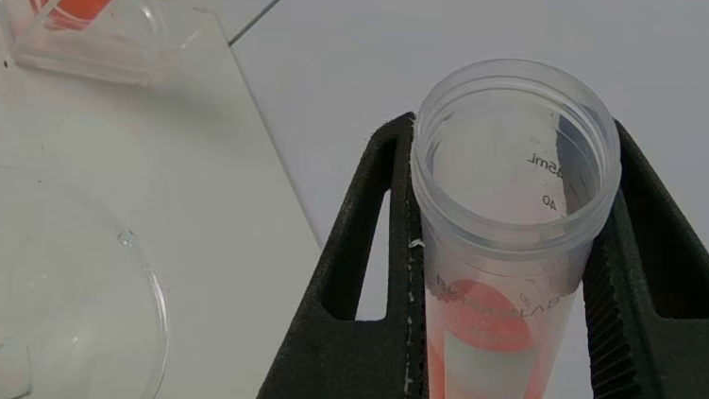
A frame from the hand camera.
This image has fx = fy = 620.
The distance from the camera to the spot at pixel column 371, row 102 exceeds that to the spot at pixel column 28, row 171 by 10.9 centimeters.
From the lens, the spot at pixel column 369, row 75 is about 42.0 centimeters away.
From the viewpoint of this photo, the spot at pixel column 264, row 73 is 47.5 centimeters away.
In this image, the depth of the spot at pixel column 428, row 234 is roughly 10.2 centimeters.
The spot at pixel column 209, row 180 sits 39.8 centimeters from the camera.
